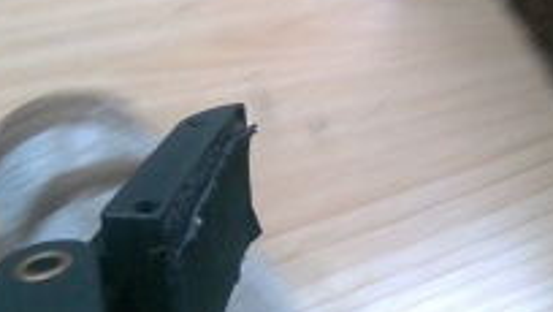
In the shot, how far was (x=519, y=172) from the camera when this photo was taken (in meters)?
0.23

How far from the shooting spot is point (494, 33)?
0.28 meters

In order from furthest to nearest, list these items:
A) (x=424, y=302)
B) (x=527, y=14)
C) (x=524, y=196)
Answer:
(x=527, y=14) → (x=524, y=196) → (x=424, y=302)

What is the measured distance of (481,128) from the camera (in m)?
0.25

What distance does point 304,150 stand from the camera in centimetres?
24.6

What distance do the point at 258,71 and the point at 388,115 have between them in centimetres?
6.3

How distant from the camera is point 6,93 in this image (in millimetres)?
271

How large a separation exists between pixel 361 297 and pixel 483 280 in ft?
0.15

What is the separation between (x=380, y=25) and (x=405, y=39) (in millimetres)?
15

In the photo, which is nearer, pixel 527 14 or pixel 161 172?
pixel 161 172

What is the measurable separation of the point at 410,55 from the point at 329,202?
89 millimetres

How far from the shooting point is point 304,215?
0.23 m

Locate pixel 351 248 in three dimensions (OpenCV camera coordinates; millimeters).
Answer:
(28, 34, 220)

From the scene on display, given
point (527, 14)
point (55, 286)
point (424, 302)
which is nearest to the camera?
point (55, 286)

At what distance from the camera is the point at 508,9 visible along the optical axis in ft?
0.94

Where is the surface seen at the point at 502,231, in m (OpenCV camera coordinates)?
(0.088, 0.030, 0.220)

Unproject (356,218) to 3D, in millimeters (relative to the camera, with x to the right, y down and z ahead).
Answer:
(31, 24, 227)

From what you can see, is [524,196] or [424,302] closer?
[424,302]

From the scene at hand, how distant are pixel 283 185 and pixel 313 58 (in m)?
0.07

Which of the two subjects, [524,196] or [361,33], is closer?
[524,196]

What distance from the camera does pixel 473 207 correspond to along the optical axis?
226 mm

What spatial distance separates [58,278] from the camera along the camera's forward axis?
69 mm

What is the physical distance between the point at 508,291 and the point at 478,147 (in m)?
0.06
